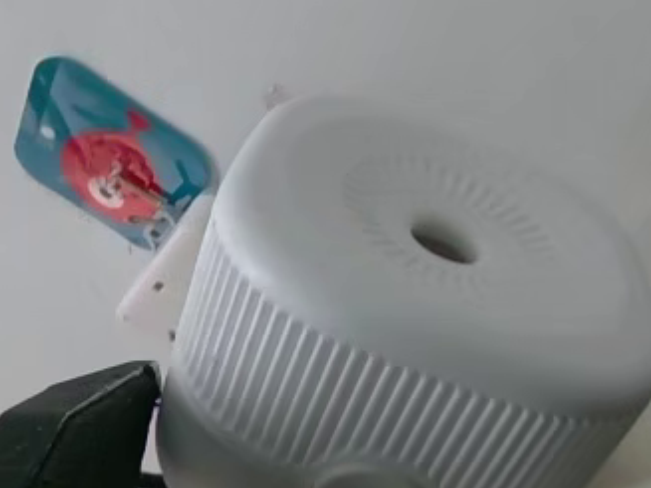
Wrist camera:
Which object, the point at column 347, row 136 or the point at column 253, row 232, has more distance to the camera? point at column 347, row 136
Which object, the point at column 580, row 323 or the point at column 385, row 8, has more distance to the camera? point at column 385, row 8
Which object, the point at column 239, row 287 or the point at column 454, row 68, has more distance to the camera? point at column 454, row 68
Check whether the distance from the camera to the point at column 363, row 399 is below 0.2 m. yes
